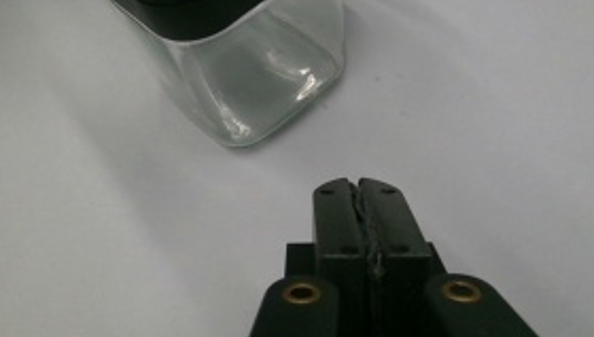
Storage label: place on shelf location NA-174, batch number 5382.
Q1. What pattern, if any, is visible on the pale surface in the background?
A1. No pattern; it is plain

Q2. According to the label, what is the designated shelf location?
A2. NA-174

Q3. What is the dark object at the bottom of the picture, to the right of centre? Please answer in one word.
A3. Gripper

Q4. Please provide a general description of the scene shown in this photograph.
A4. A clear, transparent container with a black upper part is partly visible at the top of the picture, on a plain pale surface. A dark gripper with two closed jaws and brass-coloured rings extends in from the bottom edge.

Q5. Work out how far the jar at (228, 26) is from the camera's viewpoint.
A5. Approx. 14.0 cm

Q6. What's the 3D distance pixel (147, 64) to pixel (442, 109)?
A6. Approx. 14.3 cm

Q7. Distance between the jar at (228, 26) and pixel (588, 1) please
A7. Approx. 17.7 cm

